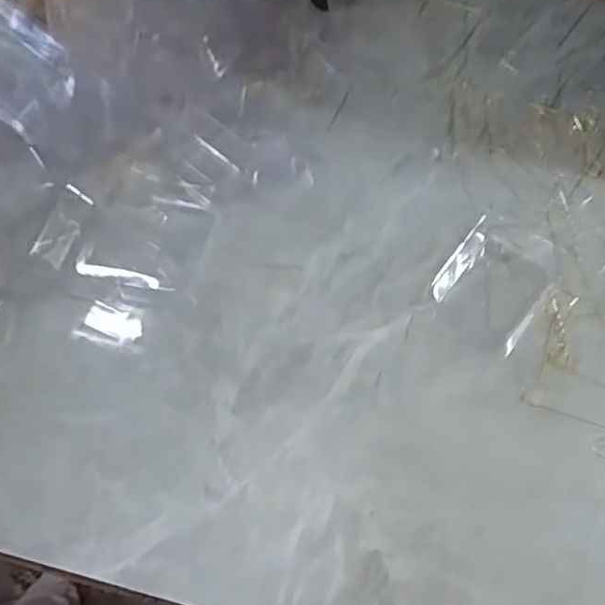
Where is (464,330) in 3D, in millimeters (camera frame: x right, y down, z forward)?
(105, 20, 400)

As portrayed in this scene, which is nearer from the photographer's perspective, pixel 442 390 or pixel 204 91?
pixel 442 390

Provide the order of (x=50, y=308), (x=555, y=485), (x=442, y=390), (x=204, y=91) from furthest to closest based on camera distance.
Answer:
(x=204, y=91) → (x=50, y=308) → (x=442, y=390) → (x=555, y=485)

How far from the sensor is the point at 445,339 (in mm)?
399

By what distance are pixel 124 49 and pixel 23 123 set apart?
9.6 centimetres

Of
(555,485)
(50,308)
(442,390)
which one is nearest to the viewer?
(555,485)

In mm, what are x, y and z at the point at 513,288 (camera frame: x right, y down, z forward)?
(140, -7, 411)

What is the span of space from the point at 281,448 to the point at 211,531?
61 mm

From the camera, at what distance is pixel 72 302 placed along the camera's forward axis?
45.0cm

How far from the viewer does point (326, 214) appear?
1.557 ft

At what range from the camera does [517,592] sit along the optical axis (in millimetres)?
303

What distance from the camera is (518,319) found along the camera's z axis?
399 millimetres

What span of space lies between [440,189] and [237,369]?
7.66 inches

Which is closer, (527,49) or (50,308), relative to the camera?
(50,308)

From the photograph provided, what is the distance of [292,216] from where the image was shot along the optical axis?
477mm

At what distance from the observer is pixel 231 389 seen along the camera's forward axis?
0.401m

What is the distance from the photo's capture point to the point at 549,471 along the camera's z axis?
0.339m

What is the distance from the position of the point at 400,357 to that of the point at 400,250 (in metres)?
0.083

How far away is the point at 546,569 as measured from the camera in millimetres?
308

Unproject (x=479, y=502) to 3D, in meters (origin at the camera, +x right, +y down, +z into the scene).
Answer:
(0.100, 0.113, 0.335)

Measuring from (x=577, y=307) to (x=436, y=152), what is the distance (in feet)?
0.537

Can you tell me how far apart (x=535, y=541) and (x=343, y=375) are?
0.151 metres

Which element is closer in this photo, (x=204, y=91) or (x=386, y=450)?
(x=386, y=450)
